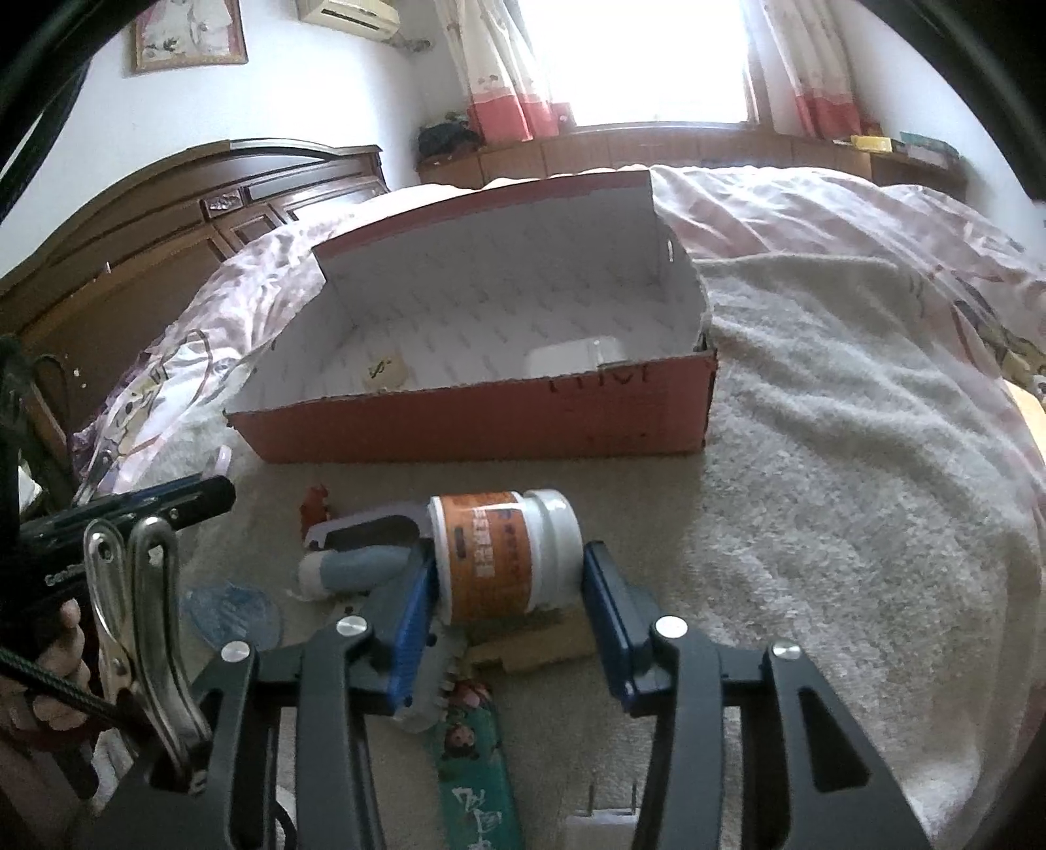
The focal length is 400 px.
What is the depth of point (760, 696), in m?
0.057
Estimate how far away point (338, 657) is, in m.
0.065
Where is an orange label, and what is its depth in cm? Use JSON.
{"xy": [507, 556], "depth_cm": 10.6}
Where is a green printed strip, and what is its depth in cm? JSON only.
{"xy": [478, 779], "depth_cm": 9.2}
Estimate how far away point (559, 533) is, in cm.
11.0
